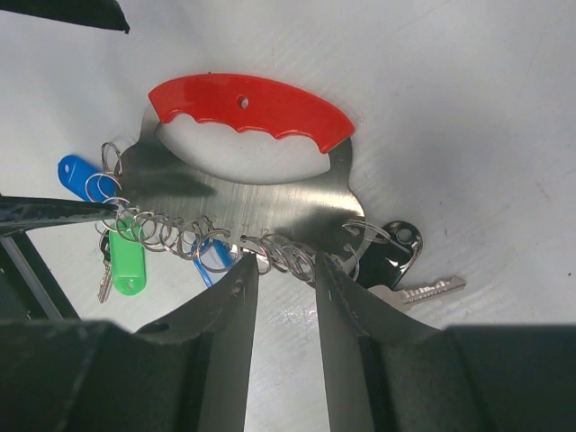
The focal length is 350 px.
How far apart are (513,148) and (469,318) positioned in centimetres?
8.1

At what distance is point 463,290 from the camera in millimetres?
166

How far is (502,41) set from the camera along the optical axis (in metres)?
0.15

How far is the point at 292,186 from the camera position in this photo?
0.605ft

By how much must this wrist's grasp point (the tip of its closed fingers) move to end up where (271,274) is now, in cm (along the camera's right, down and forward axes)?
(-0.8, 1.2, 4.4)

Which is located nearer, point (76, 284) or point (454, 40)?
point (454, 40)

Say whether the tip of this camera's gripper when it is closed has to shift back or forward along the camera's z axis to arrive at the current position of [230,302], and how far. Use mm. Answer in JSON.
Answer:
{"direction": "back", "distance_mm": 57}

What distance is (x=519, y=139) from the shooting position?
0.501ft

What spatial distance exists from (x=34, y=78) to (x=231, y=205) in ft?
0.53

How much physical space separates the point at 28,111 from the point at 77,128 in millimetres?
44

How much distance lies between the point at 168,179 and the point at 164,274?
58 mm

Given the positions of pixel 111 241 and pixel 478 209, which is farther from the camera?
pixel 111 241

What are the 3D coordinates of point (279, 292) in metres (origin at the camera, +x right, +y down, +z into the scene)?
(-0.005, 0.040, 0.194)

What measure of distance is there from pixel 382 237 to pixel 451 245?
0.104 ft

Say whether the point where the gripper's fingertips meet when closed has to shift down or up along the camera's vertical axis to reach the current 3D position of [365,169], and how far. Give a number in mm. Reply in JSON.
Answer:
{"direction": "up", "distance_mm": 43}

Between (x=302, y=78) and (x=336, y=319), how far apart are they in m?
0.13

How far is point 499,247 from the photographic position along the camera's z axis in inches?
6.28

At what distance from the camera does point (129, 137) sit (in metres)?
0.21

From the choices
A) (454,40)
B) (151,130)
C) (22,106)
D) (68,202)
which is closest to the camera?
(68,202)

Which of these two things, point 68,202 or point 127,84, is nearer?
point 68,202

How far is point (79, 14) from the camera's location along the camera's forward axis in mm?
130

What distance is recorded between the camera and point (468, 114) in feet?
0.52

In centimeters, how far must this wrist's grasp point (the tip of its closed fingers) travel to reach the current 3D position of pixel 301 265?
3.5

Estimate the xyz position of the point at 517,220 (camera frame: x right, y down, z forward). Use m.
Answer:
(0.102, 0.000, 0.156)

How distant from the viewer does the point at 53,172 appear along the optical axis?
23.2 cm

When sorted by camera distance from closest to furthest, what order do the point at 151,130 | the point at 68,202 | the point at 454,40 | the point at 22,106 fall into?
the point at 68,202, the point at 454,40, the point at 151,130, the point at 22,106

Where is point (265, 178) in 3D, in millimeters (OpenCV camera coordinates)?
(-13, -23, 189)
